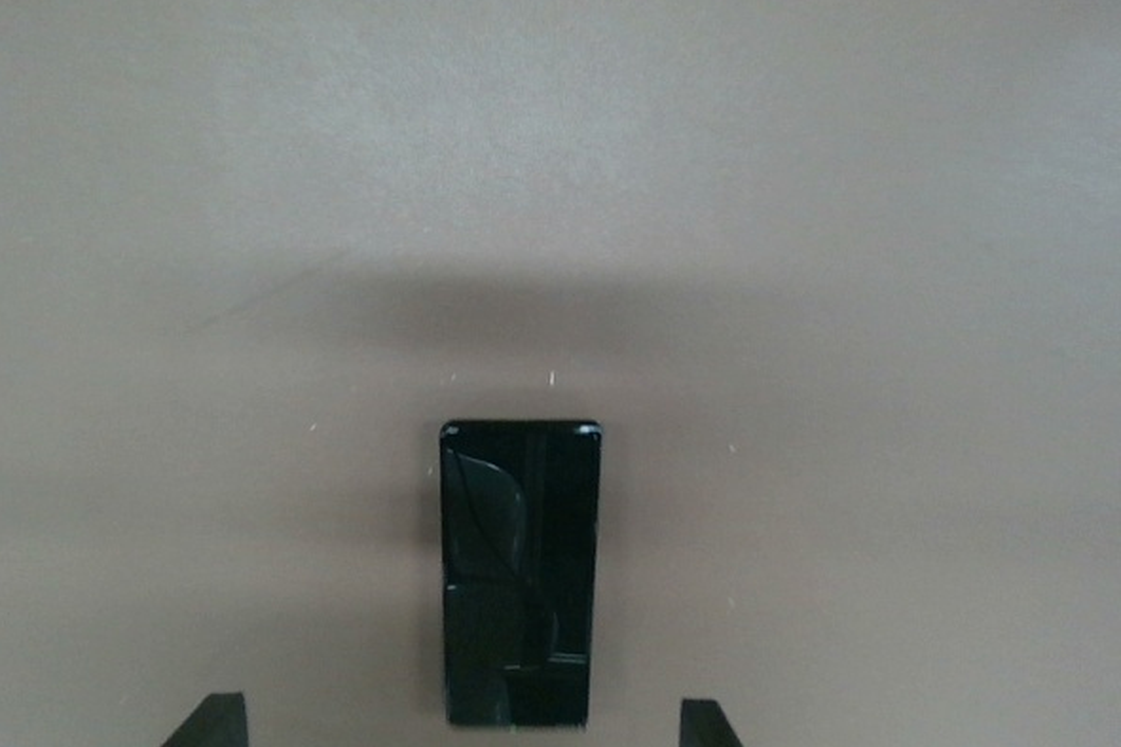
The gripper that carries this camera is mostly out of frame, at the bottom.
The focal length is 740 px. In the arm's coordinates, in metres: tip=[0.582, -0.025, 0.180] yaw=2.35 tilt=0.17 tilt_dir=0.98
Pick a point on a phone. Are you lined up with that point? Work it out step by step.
Phone: pixel (520, 478)
Where the gripper would land: (476, 473)
Offset right in the picture ≈ 0.020 m
Offset up in the picture ≈ -0.003 m
Picture right, in the arm's axes = (cos(yaw), sin(yaw)) = (cos(2.35), sin(2.35)) = (-0.703, 0.711)
Picture up, in the arm's axes = (-sin(yaw), cos(yaw)) = (-0.711, -0.703)
Move = offset right · picture right + offset up · picture up = 0.020 · (-0.703, 0.711) + (-0.003) · (-0.711, -0.703) = (-0.012, 0.016) m
New position = tip + move = (0.582, -0.025) + (-0.012, 0.016) = (0.570, -0.009) m
Length of the move = √((-0.012)² + 0.016²) = 0.02000 m
Lined up (within 0.02 m)? 0.02000 ≥ 0.02, so no
